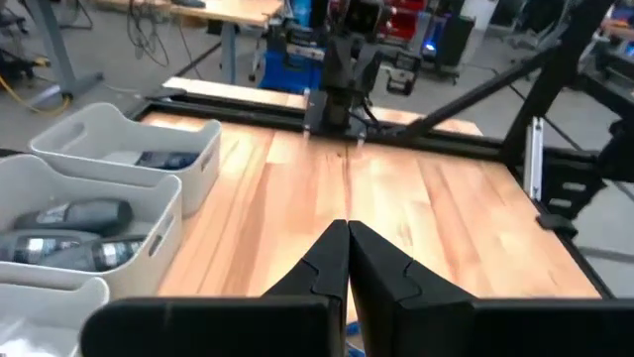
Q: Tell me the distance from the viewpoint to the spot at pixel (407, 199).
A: 20.4 in.
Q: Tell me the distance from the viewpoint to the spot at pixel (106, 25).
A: 144.5 in.
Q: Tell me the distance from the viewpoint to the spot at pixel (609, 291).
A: 16.5 in.
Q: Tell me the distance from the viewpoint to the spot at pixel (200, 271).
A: 14.2 in.
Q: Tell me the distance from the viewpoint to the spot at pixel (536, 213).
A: 21.1 in.
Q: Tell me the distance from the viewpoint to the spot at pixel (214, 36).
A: 150.0 in.
